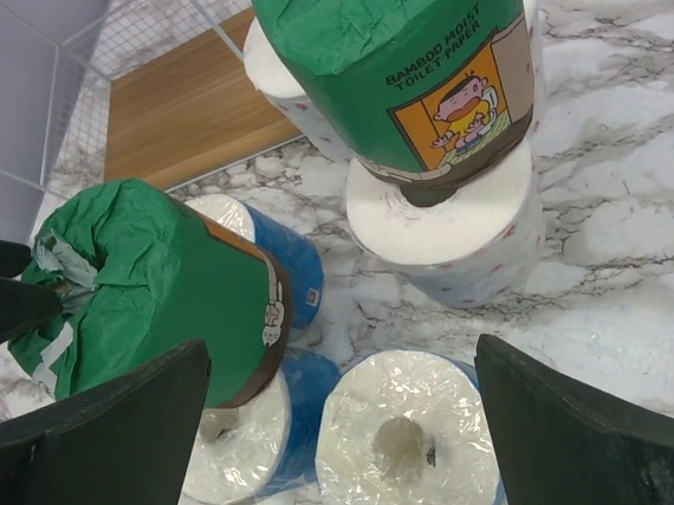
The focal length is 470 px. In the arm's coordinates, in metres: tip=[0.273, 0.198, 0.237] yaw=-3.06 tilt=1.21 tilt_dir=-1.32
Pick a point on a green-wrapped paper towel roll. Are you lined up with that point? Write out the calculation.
Green-wrapped paper towel roll: at (422, 83)
Where the gripper would land if lowered vertically: (441, 380)
Error right in the image ≈ 0.029 m, ignoring height (the point only appears left of the landing spot because of the viewpoint)
Error up in the image ≈ 0.104 m
Image right, in the arm's axes = (cos(yaw), sin(yaw)) = (cos(-3.06), sin(-3.06)) = (-0.997, -0.082)
Image up, in the arm's axes = (-sin(yaw), cos(yaw)) = (0.082, -0.997)
Move = error right × image right + error up × image up = 0.029 × (-0.997, -0.082) + 0.104 × (0.082, -0.997) = (-0.020, -0.106) m
Goal = tip + move = (0.273, 0.198) + (-0.020, -0.106) = (0.253, 0.092) m
Length of the move = √((-0.020)² + (-0.106)²) = 0.108 m
Lined up (within 0.02 m)? 0.108 ≥ 0.02, so no
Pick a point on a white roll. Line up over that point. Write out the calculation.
White roll: at (267, 71)
Where the gripper would land if lowered vertically: (441, 380)
Error right in the image ≈ -0.111 m
Error up in the image ≈ 0.232 m
Image right, in the arm's axes = (cos(yaw), sin(yaw)) = (cos(-3.06), sin(-3.06)) = (-0.997, -0.082)
Image up, in the arm's axes = (-sin(yaw), cos(yaw)) = (0.082, -0.997)
Move = error right × image right + error up × image up = -0.111 × (-0.997, -0.082) + 0.232 × (0.082, -0.997) = (0.130, -0.222) m
Goal = tip + move = (0.273, 0.198) + (0.130, -0.222) = (0.403, -0.024) m
Length of the move = √(0.130² + (-0.222)²) = 0.257 m
Lined up to begin with (within 0.02 m)? 0.257 ≥ 0.02, so no
